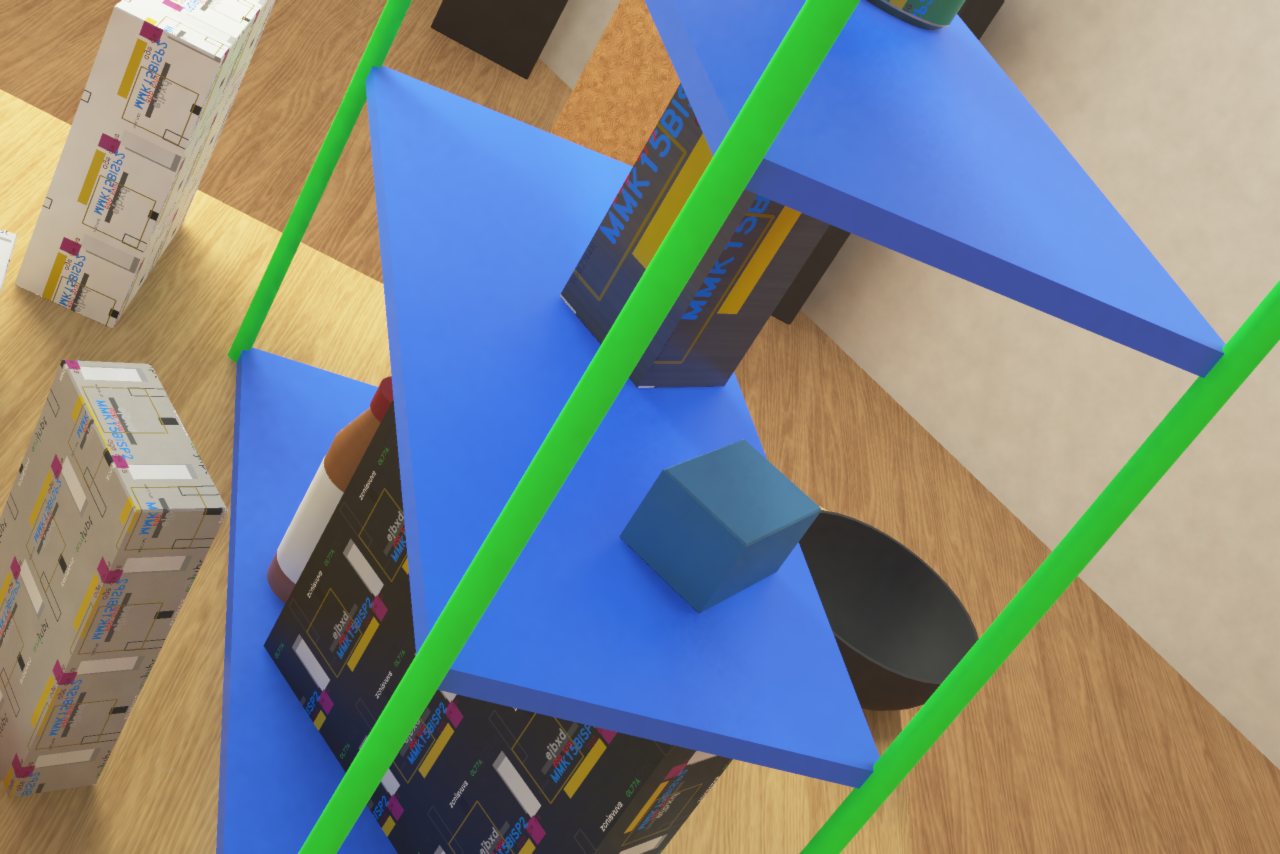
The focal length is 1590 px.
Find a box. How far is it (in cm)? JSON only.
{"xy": [93, 568], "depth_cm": 62.4}
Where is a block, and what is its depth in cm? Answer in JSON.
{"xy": [719, 523], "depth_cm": 62.4}
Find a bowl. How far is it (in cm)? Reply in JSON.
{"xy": [885, 612], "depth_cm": 111.0}
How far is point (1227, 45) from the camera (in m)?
3.20
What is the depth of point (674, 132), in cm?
73.8
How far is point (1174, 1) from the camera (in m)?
3.26
